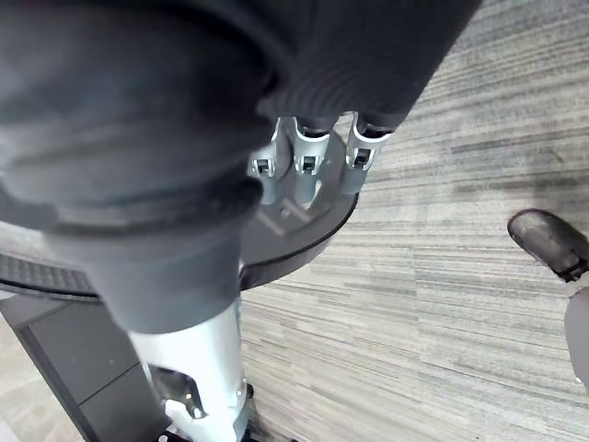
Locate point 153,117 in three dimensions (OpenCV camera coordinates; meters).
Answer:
(-0.019, -0.017, 0.041)

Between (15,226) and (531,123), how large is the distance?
1.892 feet

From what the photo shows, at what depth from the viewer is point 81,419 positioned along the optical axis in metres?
1.04

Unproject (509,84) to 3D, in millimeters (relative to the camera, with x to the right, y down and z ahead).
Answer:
(323, -215, 404)

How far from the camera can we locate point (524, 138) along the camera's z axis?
423 mm

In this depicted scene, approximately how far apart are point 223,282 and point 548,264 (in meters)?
0.60

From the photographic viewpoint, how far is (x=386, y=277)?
2.200 ft

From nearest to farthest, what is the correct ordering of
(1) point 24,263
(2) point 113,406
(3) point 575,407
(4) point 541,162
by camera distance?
1. (1) point 24,263
2. (4) point 541,162
3. (3) point 575,407
4. (2) point 113,406

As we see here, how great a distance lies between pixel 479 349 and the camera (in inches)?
24.01

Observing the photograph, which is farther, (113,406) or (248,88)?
(113,406)

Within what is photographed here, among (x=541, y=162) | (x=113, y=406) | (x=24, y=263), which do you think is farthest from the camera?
(x=113, y=406)

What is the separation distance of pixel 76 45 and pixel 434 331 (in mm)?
767

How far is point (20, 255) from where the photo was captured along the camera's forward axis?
10.6 cm

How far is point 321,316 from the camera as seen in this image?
0.86 metres

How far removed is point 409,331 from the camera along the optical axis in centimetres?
69.5

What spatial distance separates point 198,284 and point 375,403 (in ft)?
3.35

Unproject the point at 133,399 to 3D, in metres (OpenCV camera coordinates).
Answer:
(-0.656, 0.717, 1.200)

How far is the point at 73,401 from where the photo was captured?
40.27 inches

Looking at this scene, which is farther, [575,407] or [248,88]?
[575,407]

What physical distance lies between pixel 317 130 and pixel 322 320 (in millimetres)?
810

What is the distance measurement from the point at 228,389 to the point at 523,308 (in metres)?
0.66

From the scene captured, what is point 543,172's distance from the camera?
42.6 cm

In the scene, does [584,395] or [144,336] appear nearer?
[144,336]
